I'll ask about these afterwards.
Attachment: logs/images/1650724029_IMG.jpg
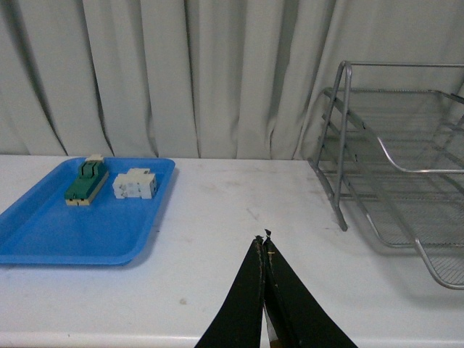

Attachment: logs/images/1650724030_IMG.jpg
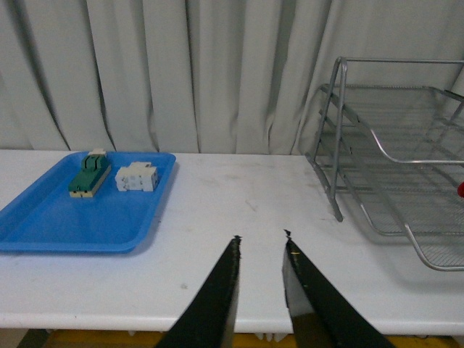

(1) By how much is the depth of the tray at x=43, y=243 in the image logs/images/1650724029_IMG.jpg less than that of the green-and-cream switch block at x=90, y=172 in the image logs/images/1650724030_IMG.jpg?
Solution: 0.126 m
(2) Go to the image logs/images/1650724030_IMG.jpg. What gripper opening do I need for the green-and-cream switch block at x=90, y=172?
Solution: 0.053 m
